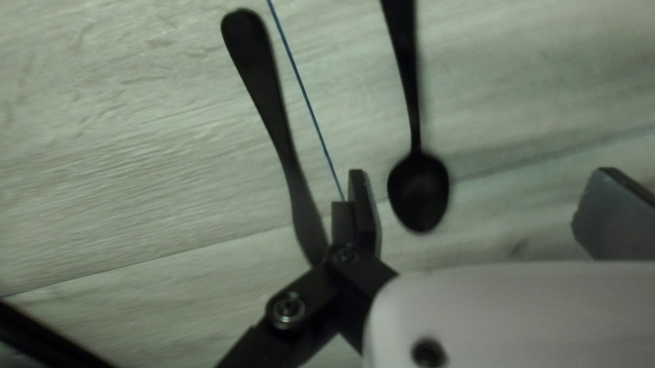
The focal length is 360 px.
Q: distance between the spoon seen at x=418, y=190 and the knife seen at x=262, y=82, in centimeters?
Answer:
13.2
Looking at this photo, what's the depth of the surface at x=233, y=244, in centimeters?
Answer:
28.7
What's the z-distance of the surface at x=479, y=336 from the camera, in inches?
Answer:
2.8
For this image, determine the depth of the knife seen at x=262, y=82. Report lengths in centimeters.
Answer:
19.9
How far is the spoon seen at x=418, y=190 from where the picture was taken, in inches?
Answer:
10.2
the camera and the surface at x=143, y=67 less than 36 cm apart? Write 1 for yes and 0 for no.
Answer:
1
